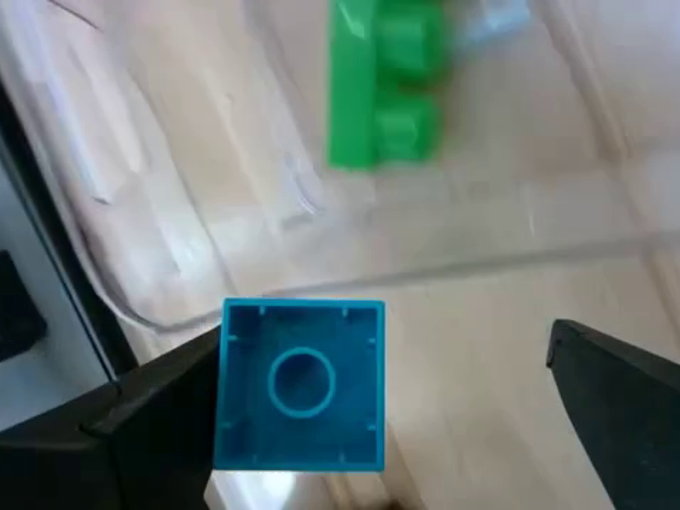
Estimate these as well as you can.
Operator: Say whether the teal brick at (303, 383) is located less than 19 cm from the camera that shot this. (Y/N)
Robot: Y
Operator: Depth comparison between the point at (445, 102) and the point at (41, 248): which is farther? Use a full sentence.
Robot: Between the point at (41, 248) and the point at (445, 102), the one that lies farther from the camera is the point at (41, 248).
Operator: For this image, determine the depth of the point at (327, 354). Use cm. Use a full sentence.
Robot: The point at (327, 354) appears at a camera distance of 8.4 cm.
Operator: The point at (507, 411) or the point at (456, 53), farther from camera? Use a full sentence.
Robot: Looking at the point at (507, 411) and the point at (456, 53), the one further back is the point at (507, 411).
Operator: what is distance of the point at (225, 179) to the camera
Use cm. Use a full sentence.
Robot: The point at (225, 179) lies at roughly 25.4 cm from the camera.
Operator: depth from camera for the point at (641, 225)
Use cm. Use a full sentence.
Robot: The distance from the camera to the point at (641, 225) comes out to 15.9 cm.
